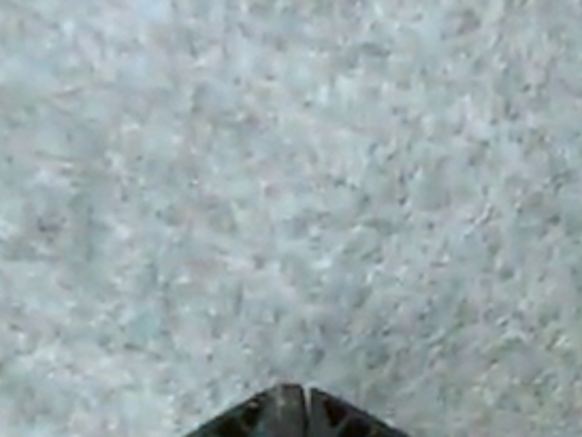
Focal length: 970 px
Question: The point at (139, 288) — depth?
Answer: Somewhere near 13.2 cm.

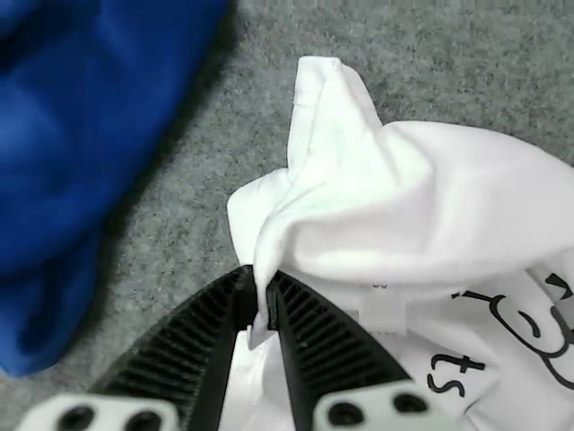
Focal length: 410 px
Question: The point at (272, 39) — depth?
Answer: Somewhere near 17.9 cm.

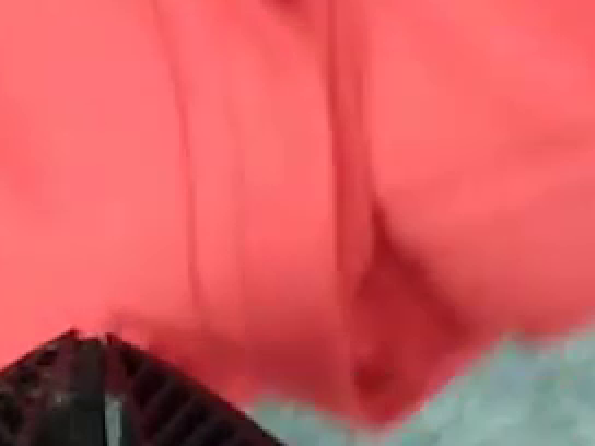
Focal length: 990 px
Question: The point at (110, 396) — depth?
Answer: Somewhere near 12.4 cm.

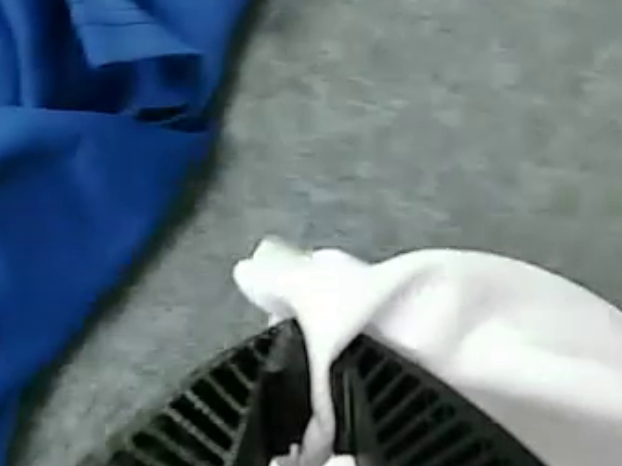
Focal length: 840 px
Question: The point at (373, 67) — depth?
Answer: Somewhere near 32.9 cm.

